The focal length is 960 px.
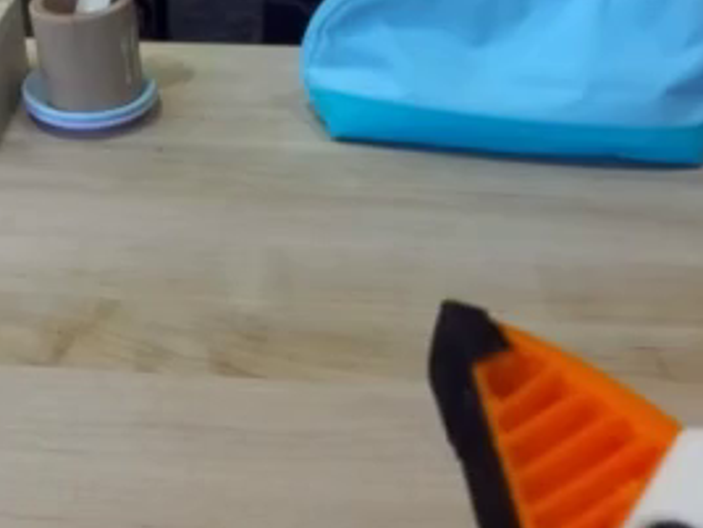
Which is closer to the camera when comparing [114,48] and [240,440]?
[240,440]

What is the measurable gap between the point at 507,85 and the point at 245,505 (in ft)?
0.944

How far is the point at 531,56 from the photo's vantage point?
1.742ft

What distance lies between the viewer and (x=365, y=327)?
0.431 meters

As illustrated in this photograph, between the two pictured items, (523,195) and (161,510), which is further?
(523,195)

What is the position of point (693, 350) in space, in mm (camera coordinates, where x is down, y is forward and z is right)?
(38, 440, 144)

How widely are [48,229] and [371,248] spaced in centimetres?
16.0

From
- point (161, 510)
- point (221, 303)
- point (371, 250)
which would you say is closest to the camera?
point (161, 510)

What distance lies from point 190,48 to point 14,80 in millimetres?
125

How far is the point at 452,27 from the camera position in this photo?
53.1cm

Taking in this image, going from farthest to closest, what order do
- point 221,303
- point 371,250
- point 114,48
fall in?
point 114,48 > point 371,250 > point 221,303

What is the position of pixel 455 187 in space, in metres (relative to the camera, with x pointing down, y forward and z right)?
(-0.040, 0.526, 0.053)

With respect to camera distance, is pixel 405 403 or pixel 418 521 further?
pixel 405 403

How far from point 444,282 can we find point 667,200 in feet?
0.470

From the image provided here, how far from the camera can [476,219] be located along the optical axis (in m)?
0.503

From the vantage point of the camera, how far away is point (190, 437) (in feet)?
1.211

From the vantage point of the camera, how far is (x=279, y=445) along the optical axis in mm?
371

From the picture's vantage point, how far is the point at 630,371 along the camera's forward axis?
16.75 inches

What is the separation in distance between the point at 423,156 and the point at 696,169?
0.146 metres

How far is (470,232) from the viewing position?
1.622 feet

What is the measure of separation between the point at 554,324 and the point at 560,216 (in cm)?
8.5

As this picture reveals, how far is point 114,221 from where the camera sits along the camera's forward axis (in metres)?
0.473

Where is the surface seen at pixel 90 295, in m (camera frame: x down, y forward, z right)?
(0.014, 0.428, -0.120)
